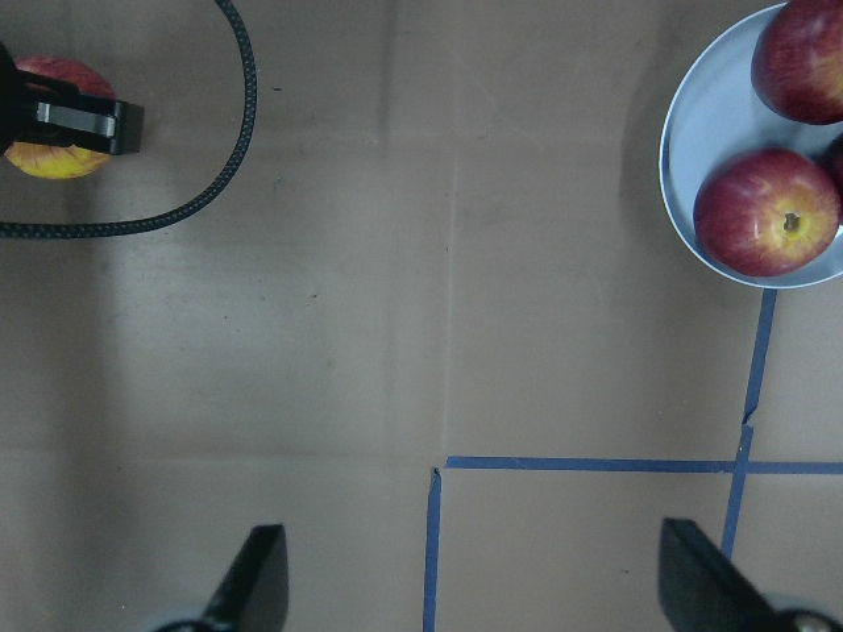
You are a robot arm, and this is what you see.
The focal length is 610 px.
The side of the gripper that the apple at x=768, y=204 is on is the right.
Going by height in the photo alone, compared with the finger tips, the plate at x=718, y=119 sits higher.
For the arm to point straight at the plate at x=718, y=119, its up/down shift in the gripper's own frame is 163 mm up.
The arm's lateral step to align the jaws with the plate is 181 mm to the right.
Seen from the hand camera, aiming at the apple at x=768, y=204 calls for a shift up.
